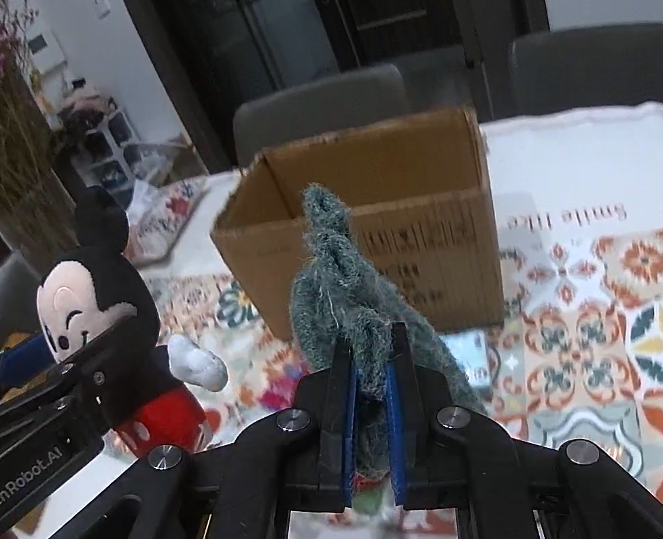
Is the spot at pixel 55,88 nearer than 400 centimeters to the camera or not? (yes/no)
yes
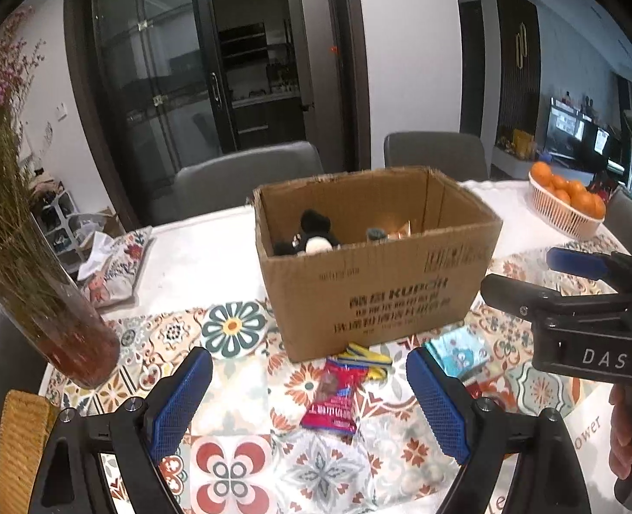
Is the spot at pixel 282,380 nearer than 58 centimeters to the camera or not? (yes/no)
yes
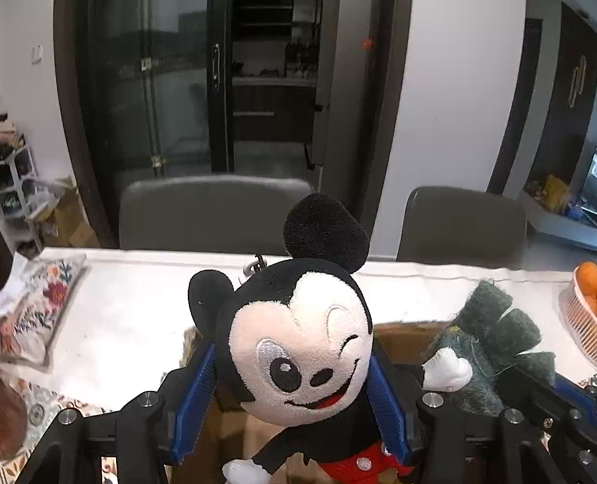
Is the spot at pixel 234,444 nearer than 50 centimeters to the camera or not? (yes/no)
yes
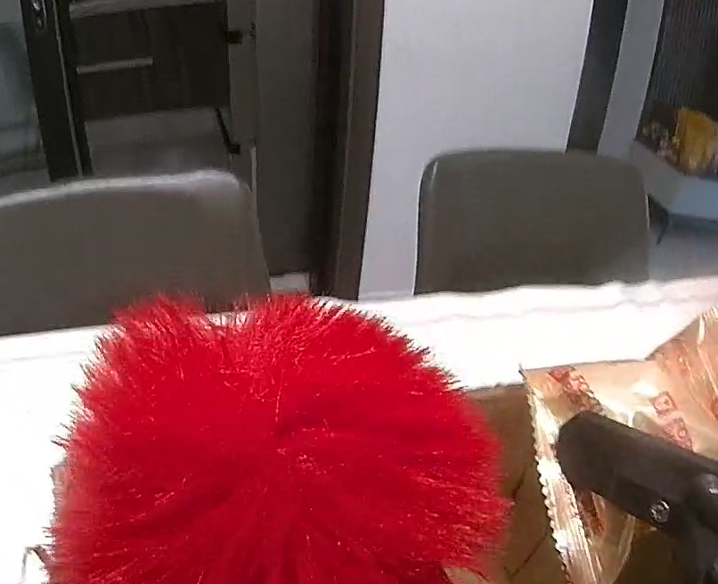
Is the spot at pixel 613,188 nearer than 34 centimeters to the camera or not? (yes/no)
no
